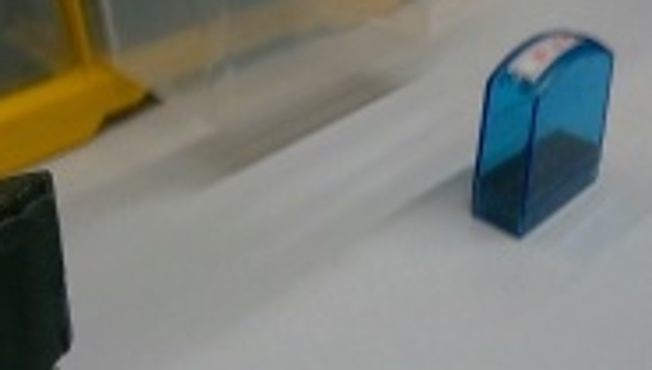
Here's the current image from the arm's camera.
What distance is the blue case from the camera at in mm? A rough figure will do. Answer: Estimated at 237mm.
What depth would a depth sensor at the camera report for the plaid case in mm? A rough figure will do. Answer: There isn't a plaid case in this view.
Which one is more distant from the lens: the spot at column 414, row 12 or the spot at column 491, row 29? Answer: It's the spot at column 491, row 29.
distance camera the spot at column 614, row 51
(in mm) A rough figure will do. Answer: The spot at column 614, row 51 sits about 372mm away.
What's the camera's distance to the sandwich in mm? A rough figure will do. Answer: I can't tell, because I don't see any sandwich.
